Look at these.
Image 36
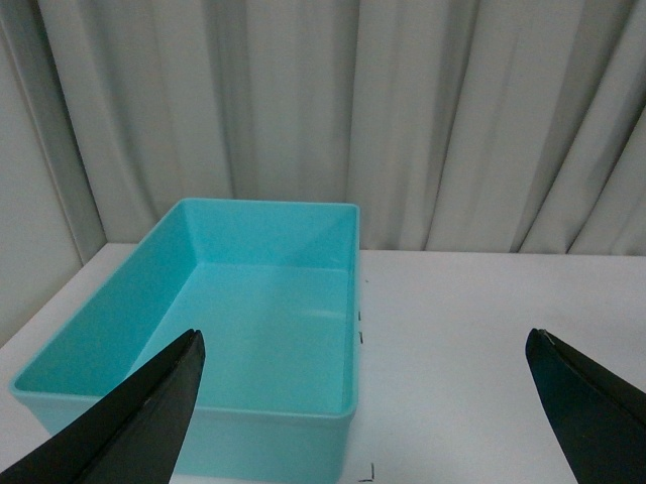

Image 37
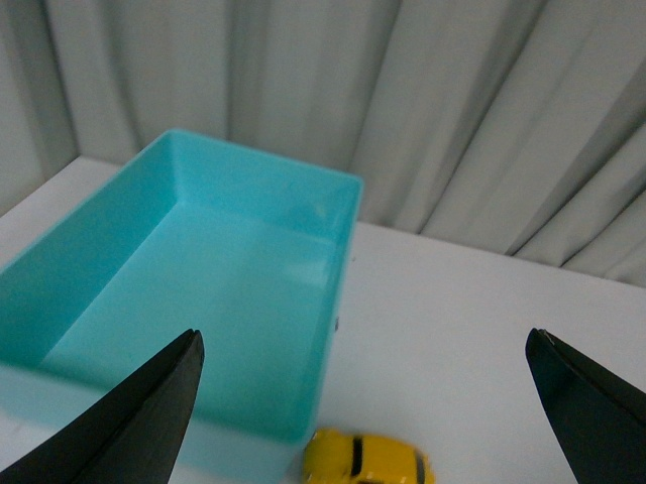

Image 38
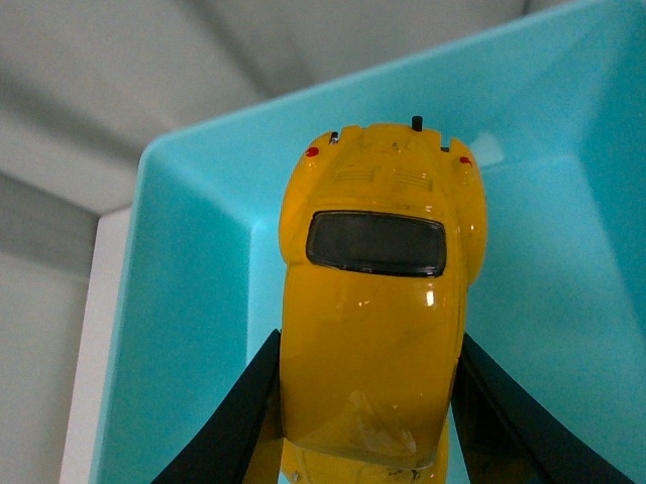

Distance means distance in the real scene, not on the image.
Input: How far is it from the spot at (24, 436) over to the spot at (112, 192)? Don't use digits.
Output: Nineteen centimetres.
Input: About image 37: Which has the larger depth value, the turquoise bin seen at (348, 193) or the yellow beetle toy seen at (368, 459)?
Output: The turquoise bin.
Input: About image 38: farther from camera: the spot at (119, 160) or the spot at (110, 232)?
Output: The spot at (110, 232).
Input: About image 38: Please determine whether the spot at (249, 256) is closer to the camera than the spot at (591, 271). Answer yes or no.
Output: No.
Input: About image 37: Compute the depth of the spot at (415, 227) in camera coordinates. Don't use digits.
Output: Fifty-eight centimetres.
